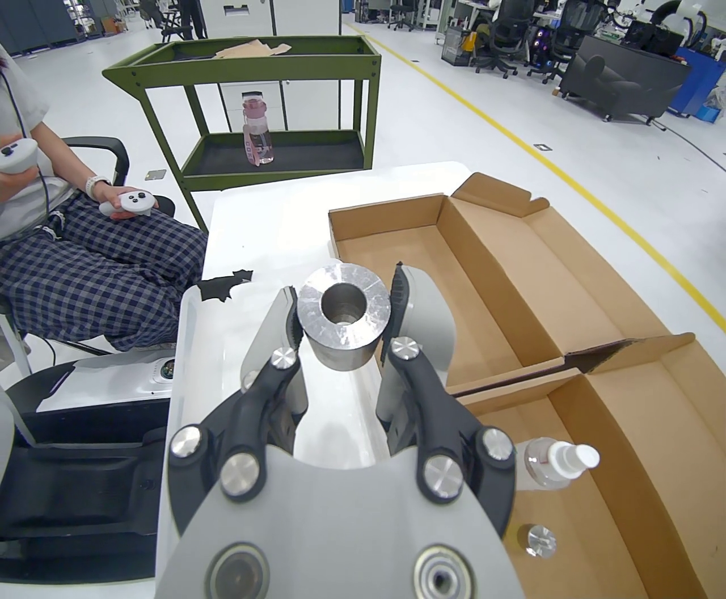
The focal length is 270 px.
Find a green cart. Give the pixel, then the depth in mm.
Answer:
(257, 71), 654 mm

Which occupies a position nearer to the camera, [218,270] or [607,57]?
[218,270]

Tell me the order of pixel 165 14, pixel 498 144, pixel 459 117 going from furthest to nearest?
pixel 165 14
pixel 459 117
pixel 498 144

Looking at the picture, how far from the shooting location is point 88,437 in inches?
22.73

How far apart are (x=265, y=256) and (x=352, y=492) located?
46.6 centimetres

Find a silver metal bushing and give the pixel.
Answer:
(344,315)

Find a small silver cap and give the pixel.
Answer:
(539, 539)

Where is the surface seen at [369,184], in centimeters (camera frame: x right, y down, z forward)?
(3.3, -22.7, 60.1)

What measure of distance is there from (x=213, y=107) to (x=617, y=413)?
3.147 meters

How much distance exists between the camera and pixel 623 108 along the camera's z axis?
2111 mm

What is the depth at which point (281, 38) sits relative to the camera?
858mm

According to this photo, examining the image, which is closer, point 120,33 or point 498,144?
point 498,144

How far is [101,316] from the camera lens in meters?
0.492

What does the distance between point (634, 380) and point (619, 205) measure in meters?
1.901

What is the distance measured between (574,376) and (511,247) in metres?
0.214

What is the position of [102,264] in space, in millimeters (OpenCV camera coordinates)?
(-513, -45, 532)

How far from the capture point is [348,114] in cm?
225.6

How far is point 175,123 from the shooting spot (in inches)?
85.98

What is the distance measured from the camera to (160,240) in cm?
62.0

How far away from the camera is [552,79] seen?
304.1 cm

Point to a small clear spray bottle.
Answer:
(553, 459)
